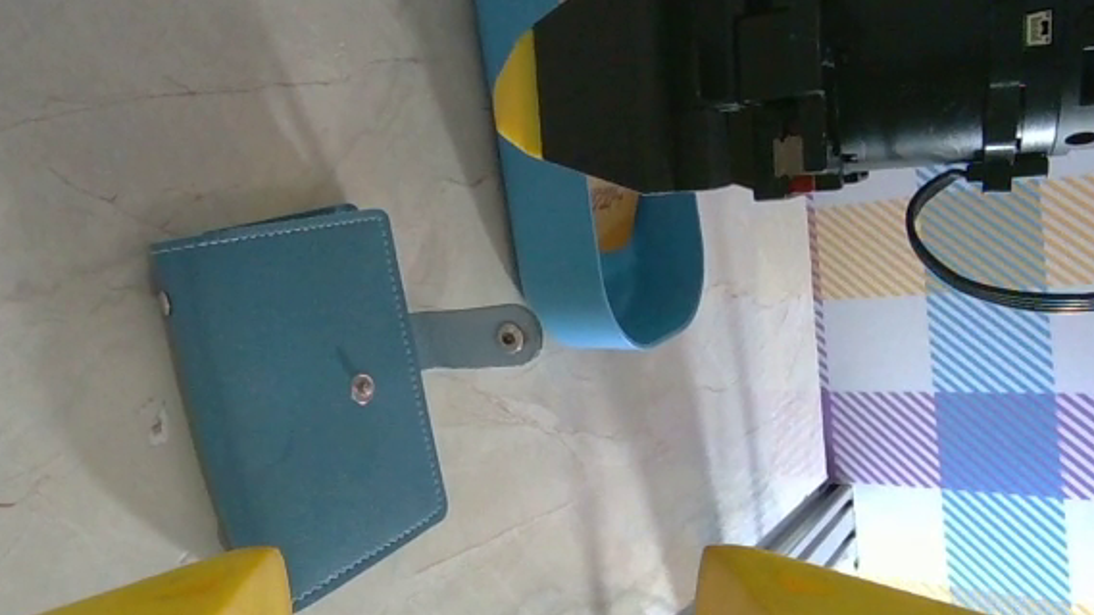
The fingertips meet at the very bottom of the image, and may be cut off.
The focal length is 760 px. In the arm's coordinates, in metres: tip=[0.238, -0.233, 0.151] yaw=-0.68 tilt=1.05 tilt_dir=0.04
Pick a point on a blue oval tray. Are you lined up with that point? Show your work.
Blue oval tray: at (625, 298)
Where the gripper would land if lowered vertically: (32, 511)
Gap right in the image ≈ 0.254 m
Gap up in the image ≈ 0.078 m
Image right, in the arm's axes = (cos(yaw), sin(yaw)) = (cos(-0.68), sin(-0.68)) = (0.778, -0.629)
Image up, in the arm's axes = (-sin(yaw), cos(yaw)) = (0.629, 0.778)
Move = gap right × image right + gap up × image up = 0.254 × (0.778, -0.629) + 0.078 × (0.629, 0.778) = (0.247, -0.099) m
Target = tip + move = (0.238, -0.233) + (0.247, -0.099) = (0.485, -0.332) m
Length of the move = √(0.247² + (-0.099)²) = 0.266 m
Lined up (within 0.02 m)? 0.266 ≥ 0.02, so no
